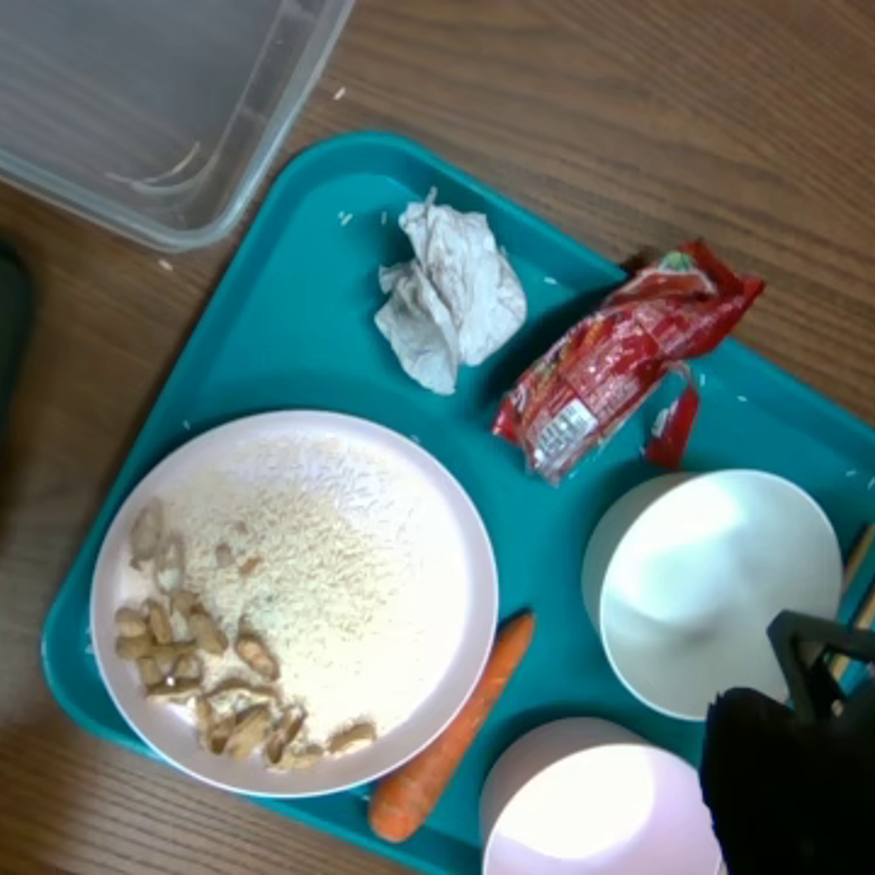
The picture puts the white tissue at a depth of 32.7 cm.
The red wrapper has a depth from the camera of 35.4 cm.
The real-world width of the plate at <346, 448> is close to 18.6 cm.
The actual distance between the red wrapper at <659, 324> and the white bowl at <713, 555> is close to 11.9 cm.
